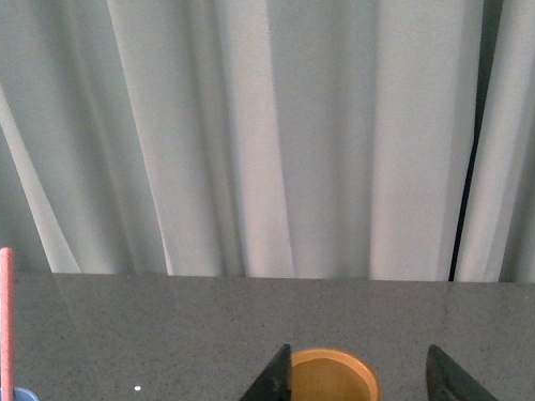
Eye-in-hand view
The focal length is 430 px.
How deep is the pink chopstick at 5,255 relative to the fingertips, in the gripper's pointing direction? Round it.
19 centimetres

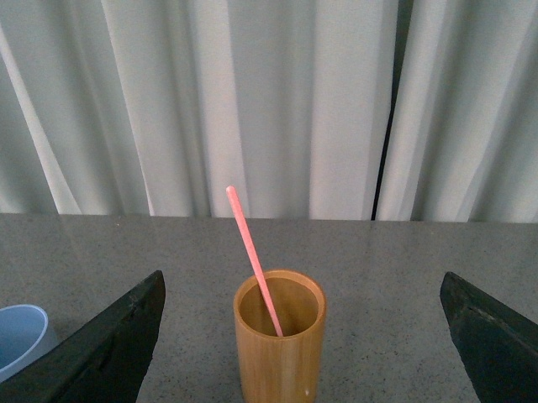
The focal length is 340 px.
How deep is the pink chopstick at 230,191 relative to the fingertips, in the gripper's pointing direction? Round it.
19 centimetres

